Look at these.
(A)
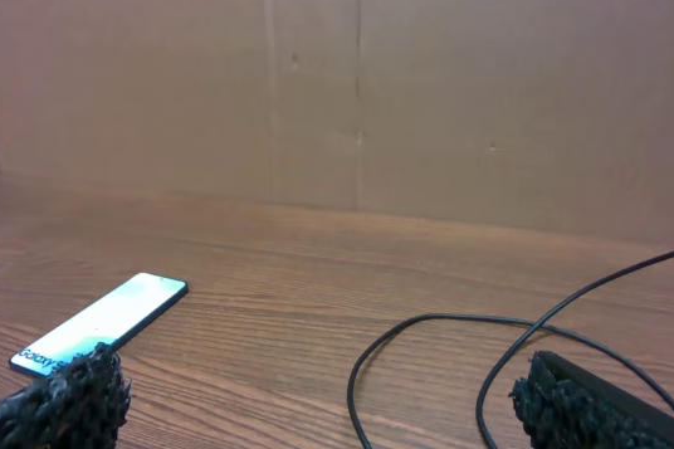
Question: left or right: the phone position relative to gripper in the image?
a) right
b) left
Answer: b) left

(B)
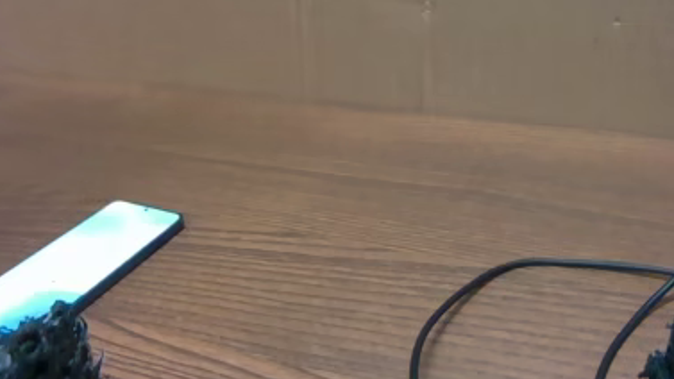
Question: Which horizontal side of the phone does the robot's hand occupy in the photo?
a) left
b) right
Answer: b) right

